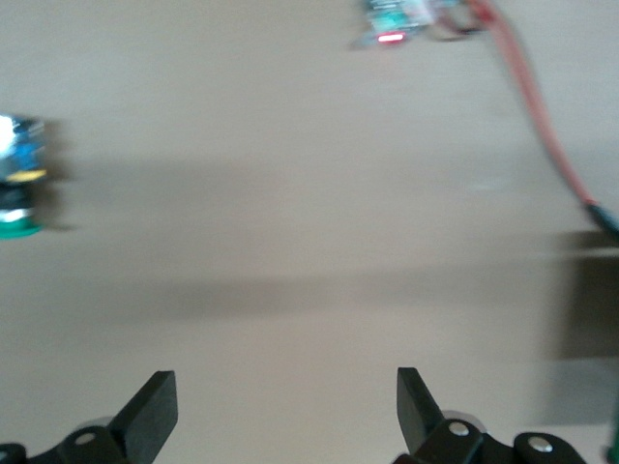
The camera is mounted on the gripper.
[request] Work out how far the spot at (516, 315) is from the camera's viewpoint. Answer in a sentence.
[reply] The distance from the camera to the spot at (516, 315) comes out to 31.1 cm.
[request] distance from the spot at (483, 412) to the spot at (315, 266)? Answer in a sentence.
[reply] The Euclidean distance from the spot at (483, 412) to the spot at (315, 266) measures 21.1 cm.
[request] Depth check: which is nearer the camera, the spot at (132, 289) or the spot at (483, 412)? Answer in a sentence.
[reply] For the spot at (132, 289) versus the spot at (483, 412), closer to the camera is the spot at (132, 289).
